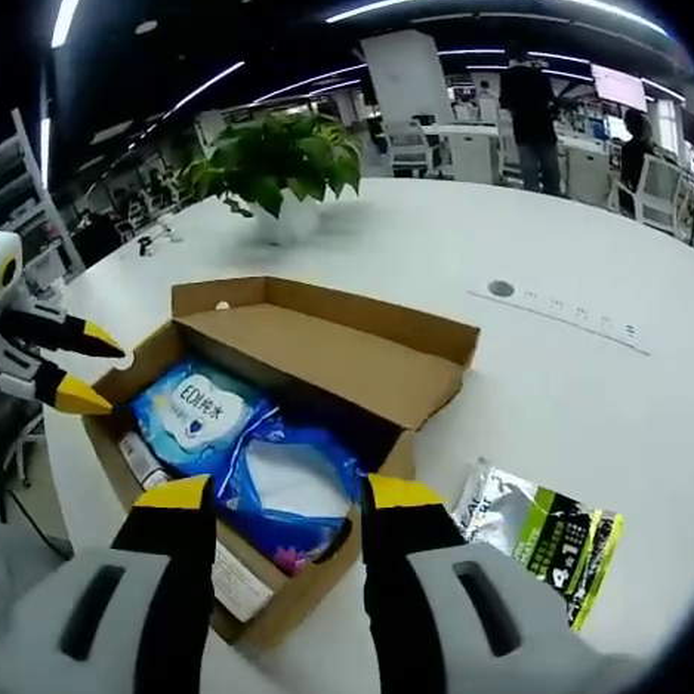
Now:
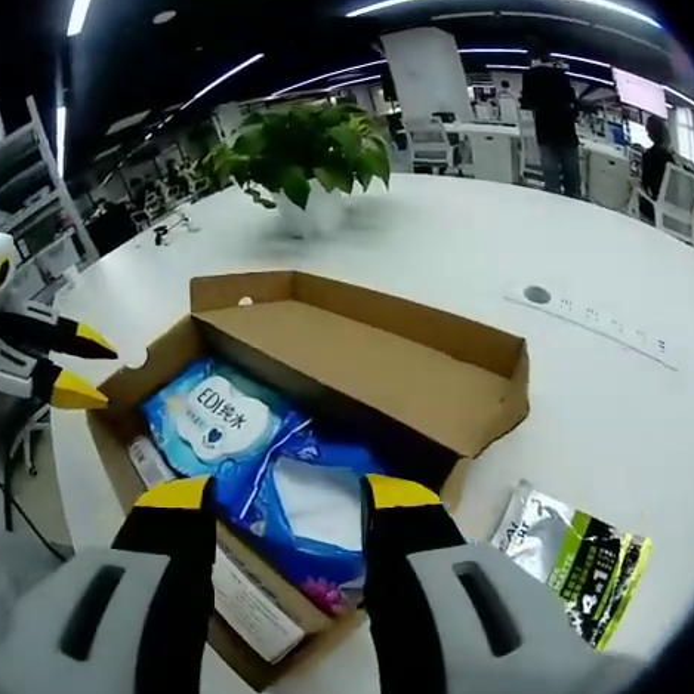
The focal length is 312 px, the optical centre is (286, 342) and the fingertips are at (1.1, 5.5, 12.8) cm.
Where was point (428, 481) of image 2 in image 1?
[378, 452]
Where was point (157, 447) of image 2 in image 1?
[145, 440]
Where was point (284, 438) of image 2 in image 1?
[255, 424]
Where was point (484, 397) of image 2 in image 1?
[435, 380]
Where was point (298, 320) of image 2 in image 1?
[270, 321]
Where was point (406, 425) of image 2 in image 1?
[361, 407]
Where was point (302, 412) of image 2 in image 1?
[271, 400]
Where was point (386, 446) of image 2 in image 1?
[343, 425]
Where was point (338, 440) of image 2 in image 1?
[302, 423]
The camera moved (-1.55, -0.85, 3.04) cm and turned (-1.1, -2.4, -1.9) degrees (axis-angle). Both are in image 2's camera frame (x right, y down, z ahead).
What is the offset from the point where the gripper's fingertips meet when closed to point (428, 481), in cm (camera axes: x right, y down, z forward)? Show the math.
In image 1: (378, 452)
Lens distortion: too large to triangulate
Estimated depth ≈ 15.6 cm
Right of the camera ≈ 8.3 cm
Down from the camera ≈ 8.1 cm
From the fingertips = (right, down, depth) - fingertips = (8.3, 8.1, 15.6) - (1.1, 5.5, 12.8) = (7.2, 2.6, 2.8) cm
If I closed now, would that point be between the fingertips? no
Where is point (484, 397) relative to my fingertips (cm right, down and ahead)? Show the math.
In image 1: (435, 380)
Lens distortion: too large to triangulate
Estimated depth ≈ 19.4 cm
Right of the camera ≈ 14.6 cm
Down from the camera ≈ 4.0 cm
From the fingertips = (right, down, depth) - fingertips = (14.6, 4.0, 19.4) - (1.1, 5.5, 12.8) = (13.5, -1.5, 6.6) cm
If I closed now, would that point be between the fingertips? no
